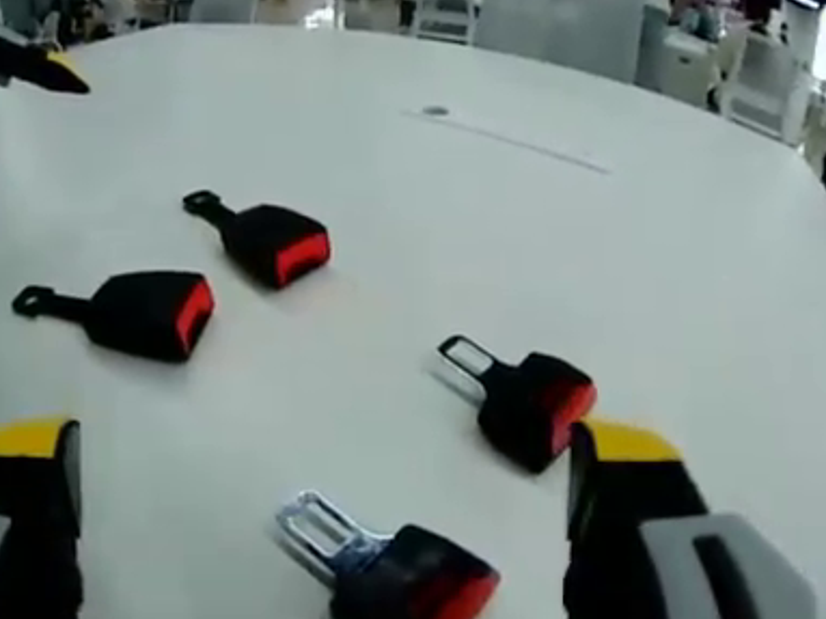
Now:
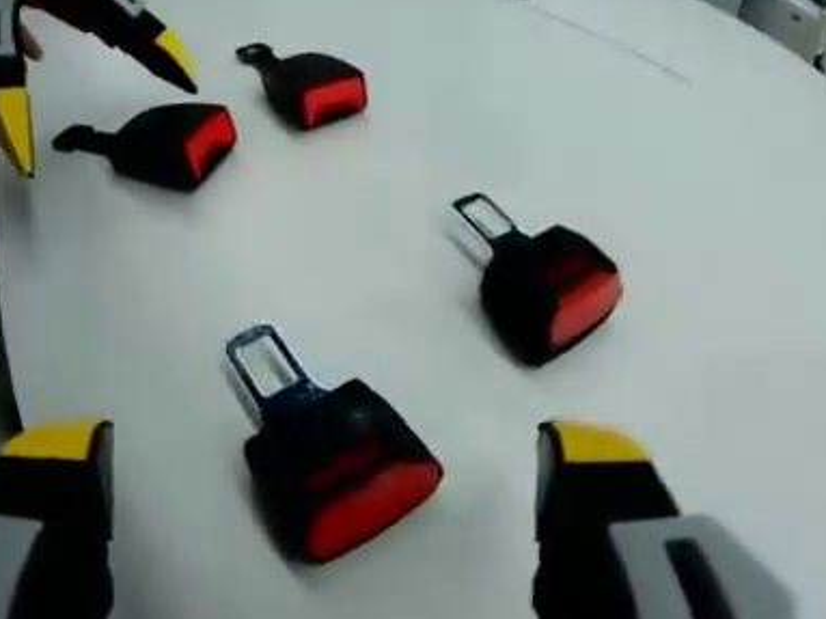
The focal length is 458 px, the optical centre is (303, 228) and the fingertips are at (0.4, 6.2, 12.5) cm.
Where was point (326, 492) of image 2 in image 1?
[423, 618]
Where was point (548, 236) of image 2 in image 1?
[529, 363]
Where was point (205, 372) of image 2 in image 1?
[255, 542]
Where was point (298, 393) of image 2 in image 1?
[358, 547]
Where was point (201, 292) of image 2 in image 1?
[220, 465]
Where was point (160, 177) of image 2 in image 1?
[145, 350]
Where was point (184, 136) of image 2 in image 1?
[172, 313]
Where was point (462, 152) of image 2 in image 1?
[425, 290]
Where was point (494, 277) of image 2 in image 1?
[490, 408]
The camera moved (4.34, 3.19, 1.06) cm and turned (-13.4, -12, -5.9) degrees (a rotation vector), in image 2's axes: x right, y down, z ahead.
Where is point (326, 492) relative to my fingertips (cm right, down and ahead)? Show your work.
Same point in image 1: (423, 618)
Lens distortion: too large to triangulate
Depth ≈ 11.0 cm
Right of the camera ≈ 0.6 cm
Down from the camera ≈ 7.2 cm
Offset = (right, down, depth) - fingertips = (0.6, 7.2, 11.0) - (0.4, 6.2, 12.5) = (0.2, 1.0, -1.5) cm
Between the fingers? yes
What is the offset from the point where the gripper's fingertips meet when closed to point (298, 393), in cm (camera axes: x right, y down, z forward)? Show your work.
Same point in image 1: (358, 547)
Lens distortion: significant, but it mostly cancels in the depth
With the camera's turn undone = (358, 547) rotated by (13.4, 12, 5.9) degrees = (420, 425)
Disparity in x = 420 - 298 = 122 px
Pixels from centre = 420 - 303 = 117 px
Depth = (focal length · move right - pixels from centre · move ahead) / disparity = (458 · 4.34 - 117 · 1.06) / 122 = (1987.72 - 124.02) / 122 = 1863.7 / 122 = 15.3 cm
Right of the camera ≈ -0.2 cm
Down from the camera ≈ 5.8 cm
Offset = (right, down, depth) - fingertips = (-0.2, 5.8, 15.3) - (0.4, 6.2, 12.5) = (-0.6, -0.4, 2.8) cm
Between the fingers? no
